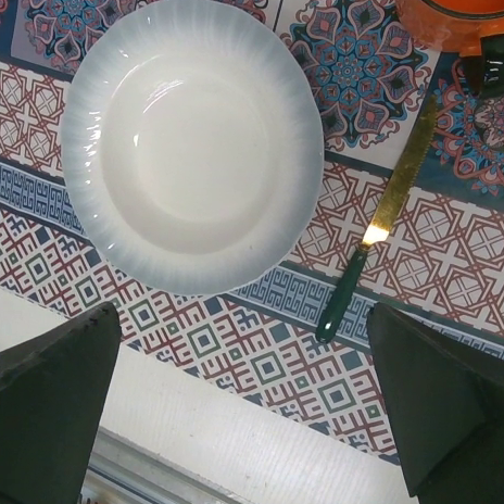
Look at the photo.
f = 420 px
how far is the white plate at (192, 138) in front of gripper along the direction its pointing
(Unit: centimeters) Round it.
~20 cm
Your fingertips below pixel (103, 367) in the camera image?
no
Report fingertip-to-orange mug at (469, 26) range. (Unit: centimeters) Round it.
~18 cm
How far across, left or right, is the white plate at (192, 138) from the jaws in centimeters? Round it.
left by 4 cm
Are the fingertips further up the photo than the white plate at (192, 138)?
no
